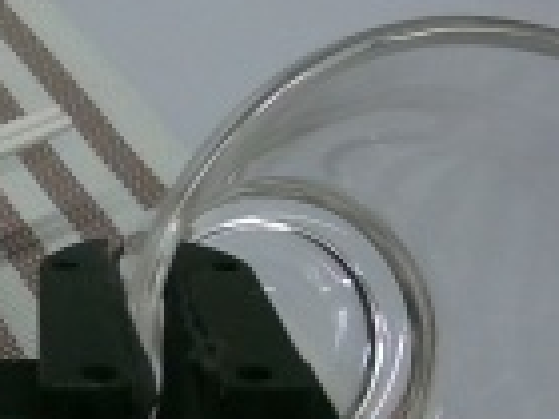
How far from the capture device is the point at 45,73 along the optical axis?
0.292 meters

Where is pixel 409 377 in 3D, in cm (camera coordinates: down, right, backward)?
(3.6, 2.6, -19.5)

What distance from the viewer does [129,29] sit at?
31.7 cm

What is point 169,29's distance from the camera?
32.1cm

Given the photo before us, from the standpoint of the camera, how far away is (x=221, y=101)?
0.992 feet

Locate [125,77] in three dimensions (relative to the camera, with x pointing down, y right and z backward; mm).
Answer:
(-46, -53, -299)

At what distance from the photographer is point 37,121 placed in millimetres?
227

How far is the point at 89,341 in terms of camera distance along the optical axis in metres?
0.085

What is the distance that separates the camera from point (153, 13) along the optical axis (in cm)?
32.5

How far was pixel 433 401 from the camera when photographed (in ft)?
0.640

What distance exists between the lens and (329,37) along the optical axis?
339 millimetres

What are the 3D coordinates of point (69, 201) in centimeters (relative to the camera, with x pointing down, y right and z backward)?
(-0.3, -6.3, -25.8)
